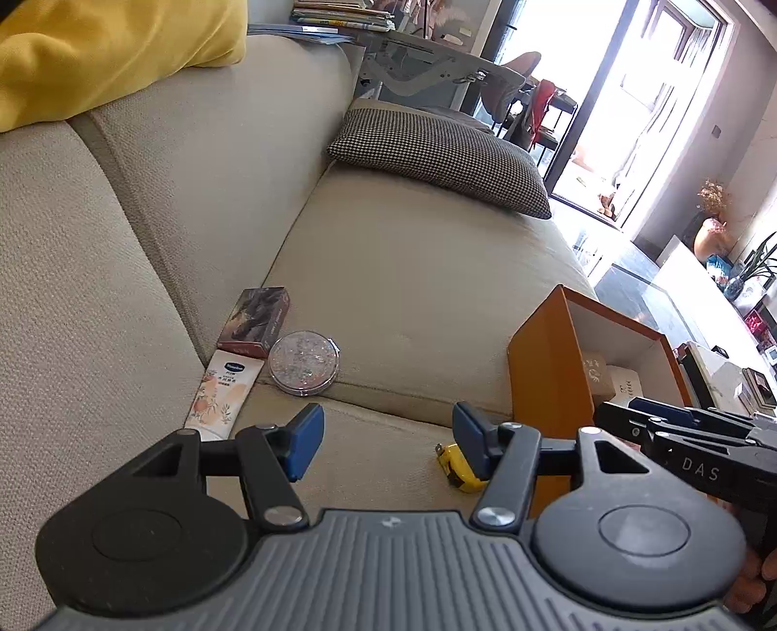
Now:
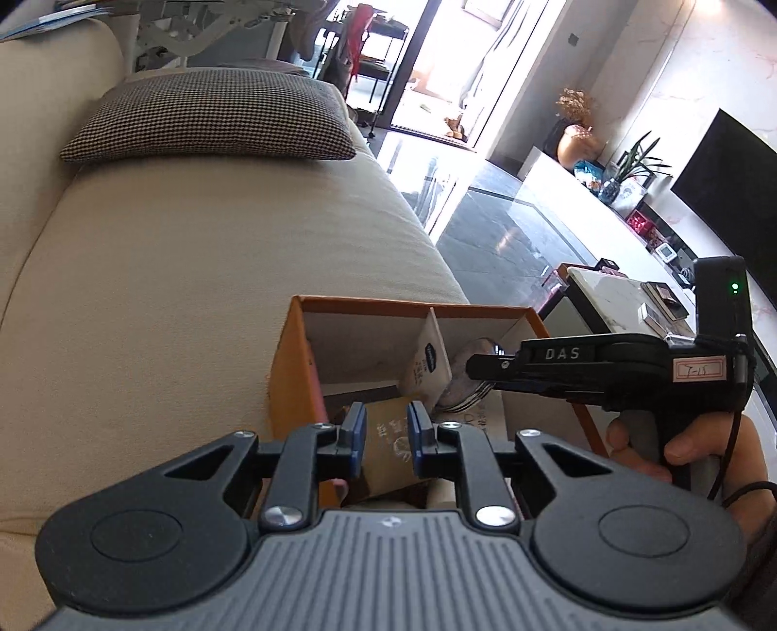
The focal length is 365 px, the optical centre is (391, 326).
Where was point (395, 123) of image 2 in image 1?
[555, 191]
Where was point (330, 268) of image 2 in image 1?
[538, 291]
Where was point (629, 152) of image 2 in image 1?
[756, 251]
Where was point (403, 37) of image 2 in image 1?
[572, 111]
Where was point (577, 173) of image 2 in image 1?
[708, 266]
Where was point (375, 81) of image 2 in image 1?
[543, 149]
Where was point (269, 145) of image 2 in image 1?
[492, 194]
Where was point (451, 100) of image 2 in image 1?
[605, 177]
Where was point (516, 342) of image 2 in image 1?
[652, 357]
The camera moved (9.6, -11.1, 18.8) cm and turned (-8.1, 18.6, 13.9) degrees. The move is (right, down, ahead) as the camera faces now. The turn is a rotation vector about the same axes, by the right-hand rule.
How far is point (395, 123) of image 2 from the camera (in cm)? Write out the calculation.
Same point in image 1: (555, 191)
Lens distortion: too large to triangulate
Depth by eye ≈ 232.3 cm
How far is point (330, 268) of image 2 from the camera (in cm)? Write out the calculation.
Same point in image 1: (538, 291)
Lens distortion: too large to triangulate
Depth by eye ≈ 42.0 cm
